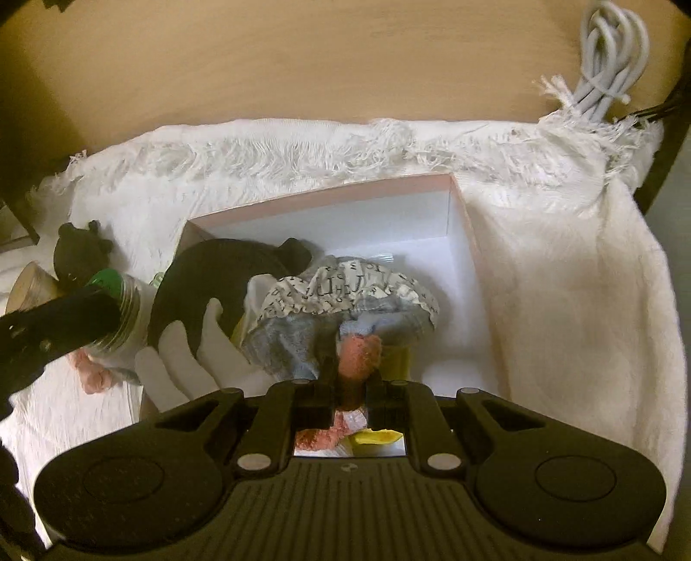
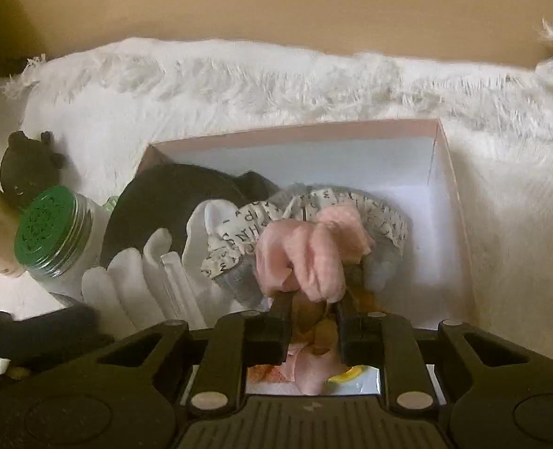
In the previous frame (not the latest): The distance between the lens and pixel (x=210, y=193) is 0.27 meters.
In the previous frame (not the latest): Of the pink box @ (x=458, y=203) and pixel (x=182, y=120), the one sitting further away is pixel (x=182, y=120).
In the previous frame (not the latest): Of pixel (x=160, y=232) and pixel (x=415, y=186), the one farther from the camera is pixel (x=160, y=232).
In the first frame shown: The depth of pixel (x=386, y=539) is 0.04 meters.
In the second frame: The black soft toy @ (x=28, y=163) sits 0.28 meters from the camera.
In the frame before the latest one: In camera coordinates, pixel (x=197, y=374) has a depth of 0.16 meters.
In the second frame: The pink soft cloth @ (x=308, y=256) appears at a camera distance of 0.15 meters.
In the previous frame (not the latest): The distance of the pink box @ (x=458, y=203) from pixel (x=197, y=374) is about 0.19 meters.
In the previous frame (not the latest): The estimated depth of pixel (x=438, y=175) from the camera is 0.20 meters.
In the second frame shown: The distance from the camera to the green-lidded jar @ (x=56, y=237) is 0.20 meters.
